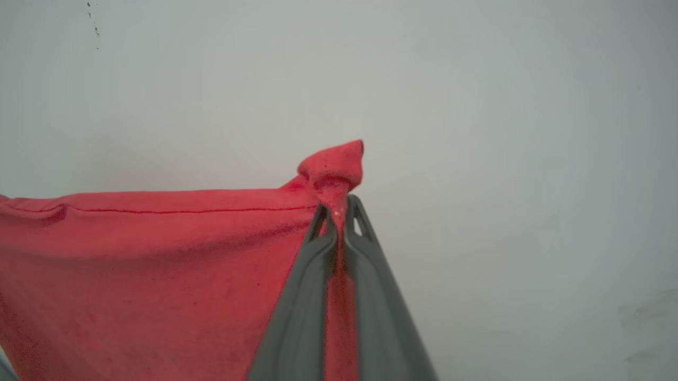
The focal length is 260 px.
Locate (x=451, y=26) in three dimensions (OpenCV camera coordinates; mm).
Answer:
(117, -167, 264)

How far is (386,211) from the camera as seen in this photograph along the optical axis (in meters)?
0.324

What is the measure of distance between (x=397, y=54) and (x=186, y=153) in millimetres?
280

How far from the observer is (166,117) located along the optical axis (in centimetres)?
32.1

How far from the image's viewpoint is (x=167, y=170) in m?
0.339

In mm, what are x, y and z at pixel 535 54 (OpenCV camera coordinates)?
(202, -137, 257)

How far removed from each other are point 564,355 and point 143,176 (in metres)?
0.659

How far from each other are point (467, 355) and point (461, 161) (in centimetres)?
30.4

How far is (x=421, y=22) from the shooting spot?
271 millimetres

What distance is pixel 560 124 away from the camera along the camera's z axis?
0.893 feet

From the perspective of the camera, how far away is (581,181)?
287 mm

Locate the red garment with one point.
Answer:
[148,264]

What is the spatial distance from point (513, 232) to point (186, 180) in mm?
422

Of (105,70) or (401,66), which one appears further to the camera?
(105,70)

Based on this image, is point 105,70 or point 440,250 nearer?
point 440,250

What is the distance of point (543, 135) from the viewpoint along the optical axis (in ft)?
0.911

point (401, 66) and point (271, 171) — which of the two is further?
point (271, 171)

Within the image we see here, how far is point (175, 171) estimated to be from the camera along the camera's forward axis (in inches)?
13.31
